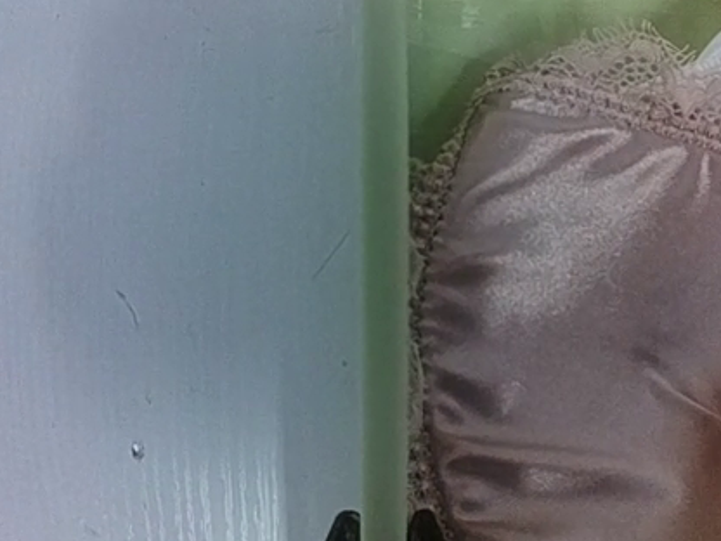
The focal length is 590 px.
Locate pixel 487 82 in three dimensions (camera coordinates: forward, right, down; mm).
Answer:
(129, 29, -43)

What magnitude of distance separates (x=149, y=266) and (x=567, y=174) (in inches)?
4.11

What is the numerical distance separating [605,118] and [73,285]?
13.9cm

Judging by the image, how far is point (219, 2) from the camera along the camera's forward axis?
14.4 centimetres

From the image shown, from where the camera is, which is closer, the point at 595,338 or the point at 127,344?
the point at 595,338

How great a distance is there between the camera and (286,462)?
0.153 m

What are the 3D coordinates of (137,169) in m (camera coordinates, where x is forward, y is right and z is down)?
(0.146, -0.058, -0.026)

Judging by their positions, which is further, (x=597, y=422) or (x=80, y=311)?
(x=80, y=311)

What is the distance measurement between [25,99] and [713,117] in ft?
0.586

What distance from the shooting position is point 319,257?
150 millimetres

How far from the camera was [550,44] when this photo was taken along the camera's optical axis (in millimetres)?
137

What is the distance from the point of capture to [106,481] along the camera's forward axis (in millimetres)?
150

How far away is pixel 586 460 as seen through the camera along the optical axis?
10.8cm

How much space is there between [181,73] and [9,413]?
0.107 metres

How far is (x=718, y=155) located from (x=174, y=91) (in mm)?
136

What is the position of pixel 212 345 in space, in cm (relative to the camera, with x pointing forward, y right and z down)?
(15.0, -3.8, 2.0)

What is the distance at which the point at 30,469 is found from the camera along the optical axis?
148 mm

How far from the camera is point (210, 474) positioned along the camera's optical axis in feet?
0.499

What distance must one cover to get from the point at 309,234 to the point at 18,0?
0.111m

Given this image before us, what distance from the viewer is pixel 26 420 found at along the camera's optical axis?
14.8cm

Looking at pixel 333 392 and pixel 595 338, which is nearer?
pixel 595 338
